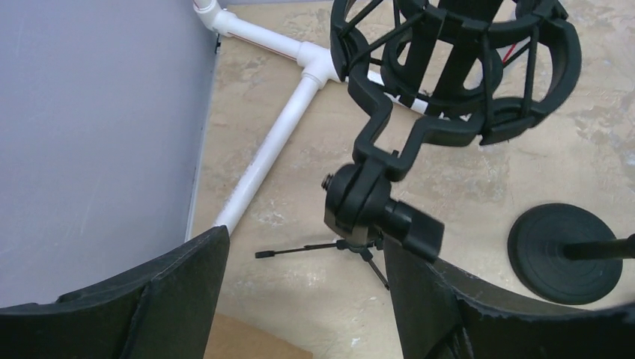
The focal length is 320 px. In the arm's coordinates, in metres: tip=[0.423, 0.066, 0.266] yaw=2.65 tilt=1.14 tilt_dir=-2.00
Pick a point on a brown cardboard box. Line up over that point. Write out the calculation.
Brown cardboard box: pixel (239, 342)
Going straight down, the gripper lands at: (342, 261)
Offset right in the picture ≈ -0.082 m
Offset up in the picture ≈ -0.073 m
Picture right, in the arm's axes = (cos(yaw), sin(yaw)) = (cos(2.65), sin(2.65)) = (-0.882, 0.472)
Picture up, in the arm's axes = (-sin(yaw), cos(yaw)) = (-0.472, -0.882)
Move = offset right × picture right + offset up × picture up = -0.082 × (-0.882, 0.472) + (-0.073) × (-0.472, -0.882) = (0.107, 0.026) m
Target = tip + move = (0.423, 0.066) + (0.107, 0.026) = (0.530, 0.092) m
Distance to move = √(0.107² + 0.026²) = 0.110 m
Lined up to begin with (within 0.02 m)? 0.110 ≥ 0.02, so no
